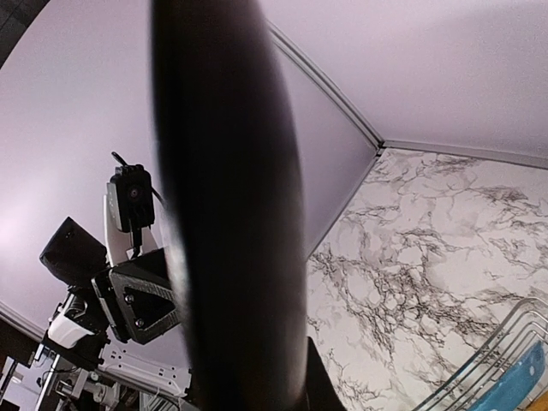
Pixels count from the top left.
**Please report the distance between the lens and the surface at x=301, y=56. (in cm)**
69.4 cm.

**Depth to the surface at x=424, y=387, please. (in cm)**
33.4 cm.

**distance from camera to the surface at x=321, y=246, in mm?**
739 mm.

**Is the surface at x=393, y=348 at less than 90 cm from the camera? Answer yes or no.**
Yes.

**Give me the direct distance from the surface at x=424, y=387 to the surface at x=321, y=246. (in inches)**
17.6 in.

